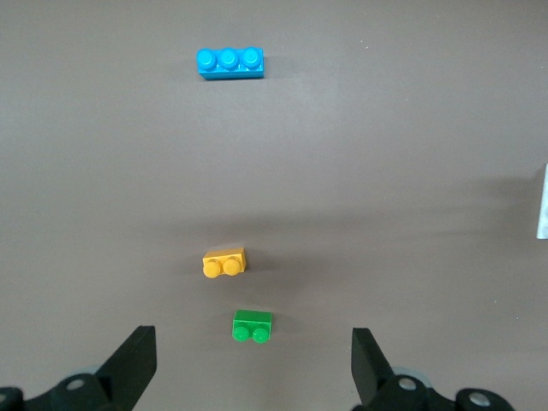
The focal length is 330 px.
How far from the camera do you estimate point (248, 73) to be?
47.8 centimetres

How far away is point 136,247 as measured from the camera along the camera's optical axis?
1.834ft

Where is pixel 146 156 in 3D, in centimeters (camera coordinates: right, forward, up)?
(-20.8, 53.1, 8.5)

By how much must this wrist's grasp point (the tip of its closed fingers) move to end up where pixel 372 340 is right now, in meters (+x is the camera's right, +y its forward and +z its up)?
(0.058, 0.002, -0.004)

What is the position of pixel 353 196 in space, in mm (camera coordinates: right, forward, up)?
(125, 544, 21)

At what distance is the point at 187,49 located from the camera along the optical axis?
50.2 centimetres

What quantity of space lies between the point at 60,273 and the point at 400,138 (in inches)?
24.17

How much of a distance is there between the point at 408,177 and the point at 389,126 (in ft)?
0.293

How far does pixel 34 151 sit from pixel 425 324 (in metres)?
0.720

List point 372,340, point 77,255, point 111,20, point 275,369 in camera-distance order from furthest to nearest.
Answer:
point 275,369 → point 77,255 → point 111,20 → point 372,340

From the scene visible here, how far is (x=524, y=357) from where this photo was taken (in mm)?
598

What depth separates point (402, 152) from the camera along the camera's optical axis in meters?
0.531

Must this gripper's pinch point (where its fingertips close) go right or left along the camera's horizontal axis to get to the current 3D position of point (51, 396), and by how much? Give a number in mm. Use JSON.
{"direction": "left", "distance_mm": 60}

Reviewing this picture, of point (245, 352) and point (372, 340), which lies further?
point (245, 352)

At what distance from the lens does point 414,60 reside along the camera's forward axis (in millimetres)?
506

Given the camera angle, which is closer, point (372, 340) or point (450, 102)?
point (372, 340)

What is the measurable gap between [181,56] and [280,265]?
0.368 m

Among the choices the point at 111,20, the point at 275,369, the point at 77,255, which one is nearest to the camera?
the point at 111,20

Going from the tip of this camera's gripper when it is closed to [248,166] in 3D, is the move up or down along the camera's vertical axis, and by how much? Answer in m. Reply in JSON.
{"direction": "up", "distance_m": 0.131}

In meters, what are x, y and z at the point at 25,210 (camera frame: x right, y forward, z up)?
(-0.419, 0.547, -0.002)

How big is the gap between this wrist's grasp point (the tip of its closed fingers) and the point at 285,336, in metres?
0.456

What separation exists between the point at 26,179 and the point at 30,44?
20.8cm

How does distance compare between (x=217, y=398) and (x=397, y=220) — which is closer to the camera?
(x=397, y=220)

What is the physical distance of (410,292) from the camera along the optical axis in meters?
0.574

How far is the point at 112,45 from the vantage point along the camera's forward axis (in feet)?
1.644

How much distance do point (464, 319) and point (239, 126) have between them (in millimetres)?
514

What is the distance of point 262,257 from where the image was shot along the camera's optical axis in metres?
0.562
